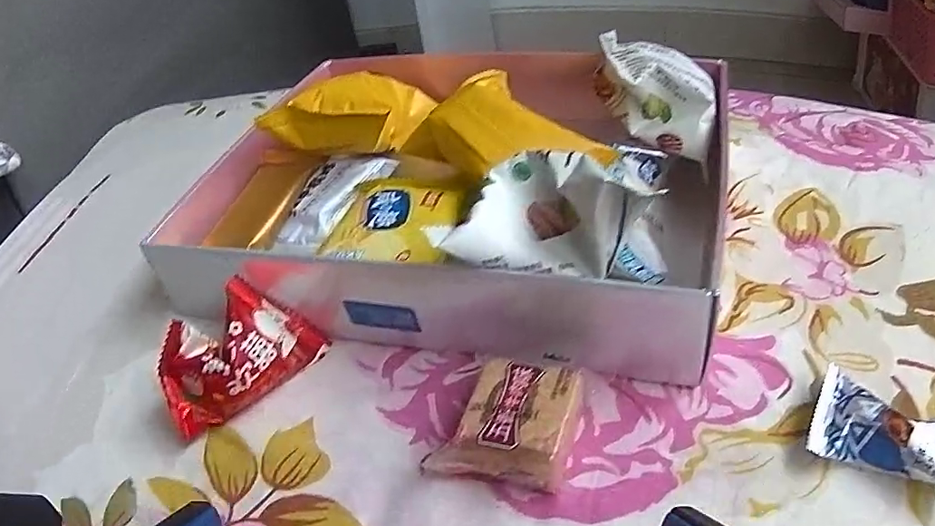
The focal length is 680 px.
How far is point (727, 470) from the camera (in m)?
0.216
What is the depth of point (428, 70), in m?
0.391
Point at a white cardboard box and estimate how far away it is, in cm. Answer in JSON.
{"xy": [536, 326], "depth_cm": 24.3}
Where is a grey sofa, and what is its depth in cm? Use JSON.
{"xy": [83, 9], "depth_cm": 55.9}
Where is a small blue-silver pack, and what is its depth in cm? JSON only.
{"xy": [881, 431], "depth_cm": 19.4}
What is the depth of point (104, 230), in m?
0.401
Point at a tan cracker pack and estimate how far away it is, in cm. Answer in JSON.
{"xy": [514, 426], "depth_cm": 21.7}
